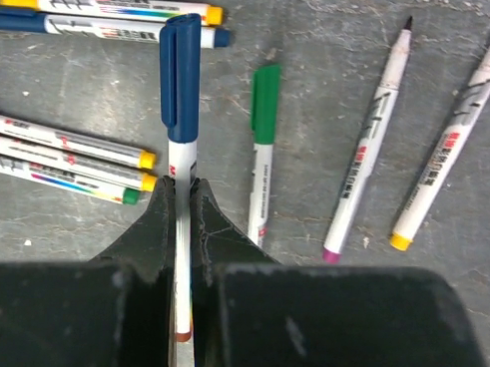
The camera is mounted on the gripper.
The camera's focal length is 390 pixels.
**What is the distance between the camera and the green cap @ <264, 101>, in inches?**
The camera sees the green cap @ <264, 101> at a depth of 8.0 in.

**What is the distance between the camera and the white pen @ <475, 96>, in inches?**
The camera sees the white pen @ <475, 96> at a depth of 7.5 in.

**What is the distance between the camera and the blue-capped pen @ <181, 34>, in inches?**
The camera sees the blue-capped pen @ <181, 34> at a depth of 4.7 in.

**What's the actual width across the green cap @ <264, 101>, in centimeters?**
Edge to edge, the green cap @ <264, 101> spans 1.3 cm.

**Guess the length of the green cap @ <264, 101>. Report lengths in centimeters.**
In real life, the green cap @ <264, 101> is about 4.0 cm long.

